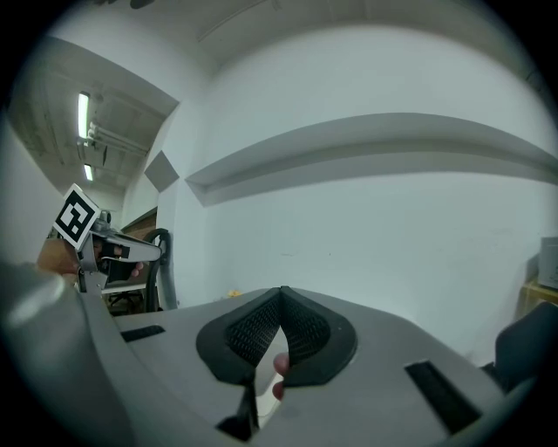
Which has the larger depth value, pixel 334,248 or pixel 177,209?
Pixel 177,209.
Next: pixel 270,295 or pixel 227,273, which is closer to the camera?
Pixel 270,295.
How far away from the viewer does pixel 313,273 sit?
0.484 m.
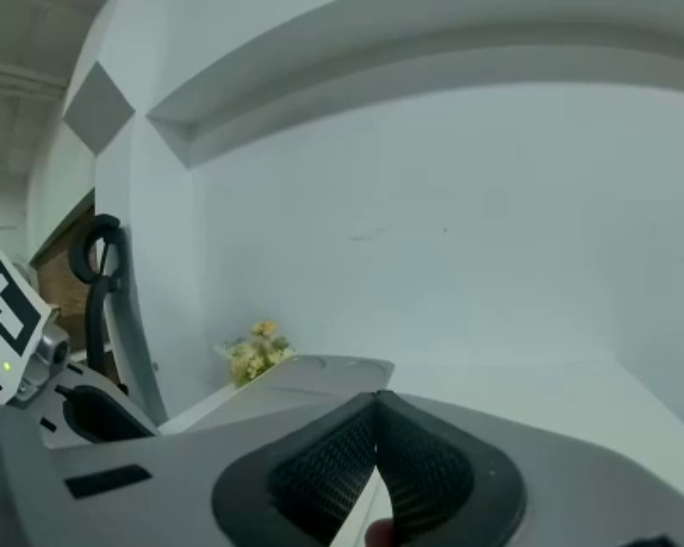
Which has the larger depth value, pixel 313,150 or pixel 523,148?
Pixel 313,150.
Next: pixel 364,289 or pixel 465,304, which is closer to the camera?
Pixel 465,304.
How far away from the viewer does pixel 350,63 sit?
0.487 m.
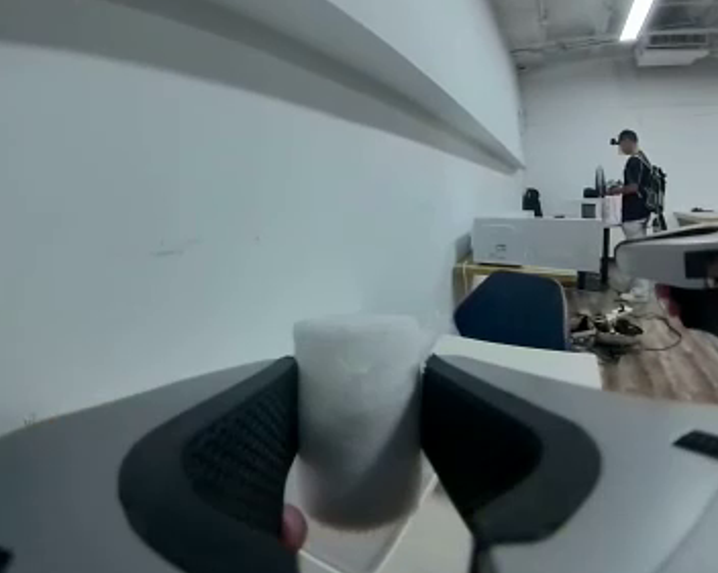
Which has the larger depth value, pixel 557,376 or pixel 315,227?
Pixel 315,227.
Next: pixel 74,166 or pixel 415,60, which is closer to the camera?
Pixel 74,166.
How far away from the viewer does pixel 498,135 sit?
1.829 m.
